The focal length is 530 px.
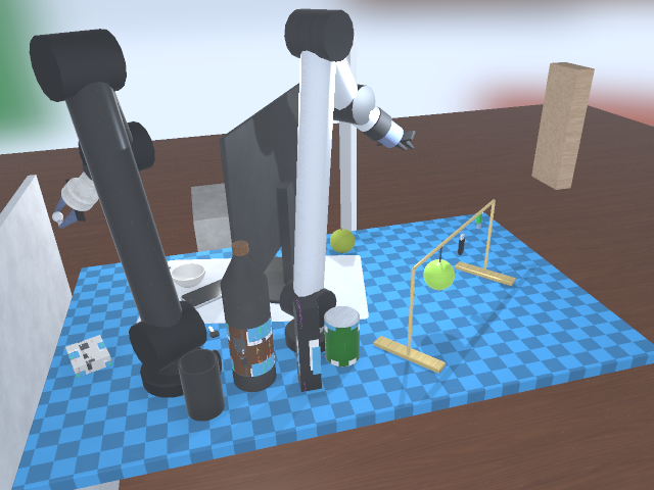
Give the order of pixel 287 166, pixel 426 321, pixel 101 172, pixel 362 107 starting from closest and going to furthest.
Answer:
pixel 101 172
pixel 362 107
pixel 426 321
pixel 287 166

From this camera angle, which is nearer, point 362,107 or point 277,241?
point 362,107

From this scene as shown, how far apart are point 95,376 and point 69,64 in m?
0.631

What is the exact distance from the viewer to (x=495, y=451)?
6.220 feet

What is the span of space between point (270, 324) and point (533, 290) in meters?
0.724

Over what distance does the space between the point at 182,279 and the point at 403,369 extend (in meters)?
0.666

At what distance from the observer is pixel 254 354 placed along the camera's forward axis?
1.017 metres

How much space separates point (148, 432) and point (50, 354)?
490 mm

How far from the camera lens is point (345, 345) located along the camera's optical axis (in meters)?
1.088

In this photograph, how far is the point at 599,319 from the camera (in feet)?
4.082

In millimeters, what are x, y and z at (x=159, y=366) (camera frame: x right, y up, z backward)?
(-316, -231, -1003)

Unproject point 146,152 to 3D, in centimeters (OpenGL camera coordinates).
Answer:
(-37.4, 19.2, -109.8)

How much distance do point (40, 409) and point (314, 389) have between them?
1.751 feet

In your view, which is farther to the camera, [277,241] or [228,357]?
[277,241]

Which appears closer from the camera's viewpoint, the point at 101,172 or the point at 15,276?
the point at 101,172

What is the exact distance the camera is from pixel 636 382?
2188 millimetres

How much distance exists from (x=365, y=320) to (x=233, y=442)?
44.5 cm

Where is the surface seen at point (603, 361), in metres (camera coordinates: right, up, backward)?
(0.580, -0.245, -1.112)

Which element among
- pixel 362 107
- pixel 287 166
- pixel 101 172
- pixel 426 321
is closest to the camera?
pixel 101 172

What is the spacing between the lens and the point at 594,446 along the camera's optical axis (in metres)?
1.905

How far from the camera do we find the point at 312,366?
1.031m

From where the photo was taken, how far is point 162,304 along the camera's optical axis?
100.1cm

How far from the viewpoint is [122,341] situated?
1.215 metres
